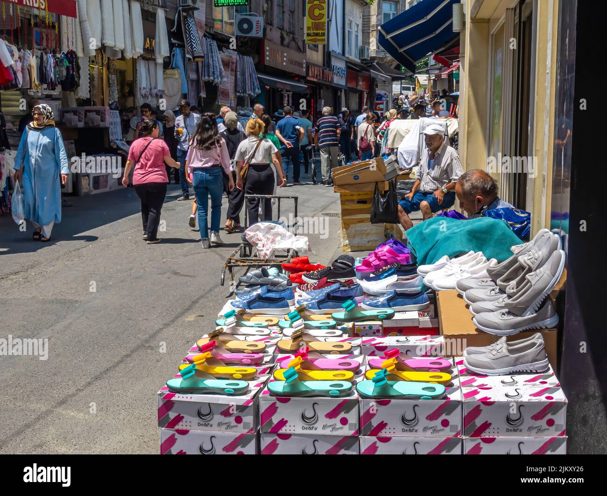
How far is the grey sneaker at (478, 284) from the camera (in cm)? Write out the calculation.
Opposite edges: (455, 289), (492, 280)
Real size across the view ≈ 21.6 cm
Size in pixels = √((492 - 455)² + (289 - 280)²) = 38 px
Focal length ≈ 700 px
Distance from the camera = focal length · real size / size in pixels = 700 · 21.6 / 38 = 397.9 cm
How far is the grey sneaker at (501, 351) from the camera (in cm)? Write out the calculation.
Opposite edges: (463, 361), (545, 352)
Real size across the view ≈ 38.5 cm
Size in pixels = √((545 - 463)² + (361 - 352)²) = 82 px
Distance from the camera = focal length · real size / size in pixels = 700 · 38.5 / 82 = 328.7 cm
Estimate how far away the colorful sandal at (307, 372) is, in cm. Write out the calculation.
Opposite edges: (273, 372), (354, 374)
Real size across the view ≈ 37.4 cm
Size in pixels = √((354 - 273)² + (374 - 372)²) = 81 px
Distance from the camera = focal length · real size / size in pixels = 700 · 37.4 / 81 = 323.2 cm
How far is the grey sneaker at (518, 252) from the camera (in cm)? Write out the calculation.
Opposite edges: (489, 276), (550, 231)
Real size across the view ≈ 41.4 cm
Size in pixels = √((550 - 489)² + (276 - 231)²) = 76 px
Distance from the camera = focal length · real size / size in pixels = 700 · 41.4 / 76 = 381.3 cm
